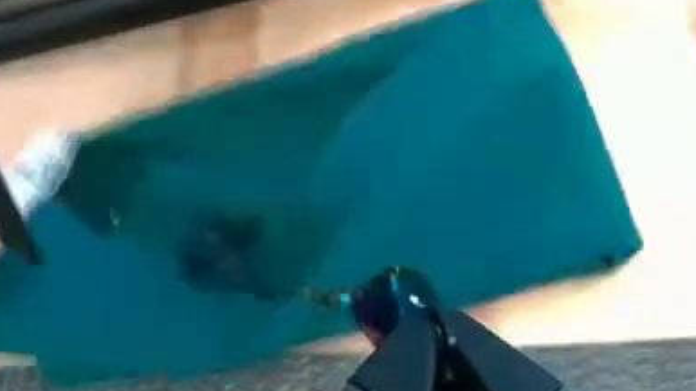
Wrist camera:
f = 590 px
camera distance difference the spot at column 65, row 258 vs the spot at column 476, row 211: 42 millimetres.
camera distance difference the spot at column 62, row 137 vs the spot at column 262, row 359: 89 millimetres.
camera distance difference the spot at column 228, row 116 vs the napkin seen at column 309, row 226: 39 millimetres.
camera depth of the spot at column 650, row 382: 174 millimetres.
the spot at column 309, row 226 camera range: 243 millimetres.
